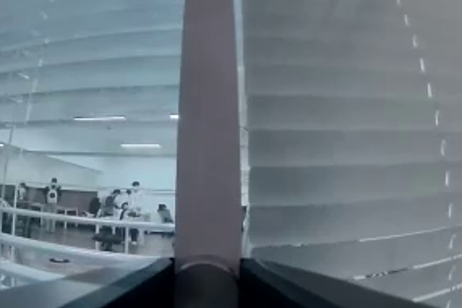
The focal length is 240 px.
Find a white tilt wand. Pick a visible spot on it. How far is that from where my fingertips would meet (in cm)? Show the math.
Where the fingertips would meet: at (192, 255), depth ≈ 10.7 cm
White tilt wand: at (208, 54), depth ≈ 11.3 cm
Forward = object depth - fingertip depth = 11.3 - 10.7 = 0.6 cm
Right of the fingertips ≈ 0.7 cm
Down from the fingertips ≈ -9.4 cm
Distance = √(forward² + right² + down²) = √(0.6² + 0.7² + (-9.4)²) = 9.4 cm
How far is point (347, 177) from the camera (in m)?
0.141
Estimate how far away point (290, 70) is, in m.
0.159
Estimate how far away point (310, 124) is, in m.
0.150
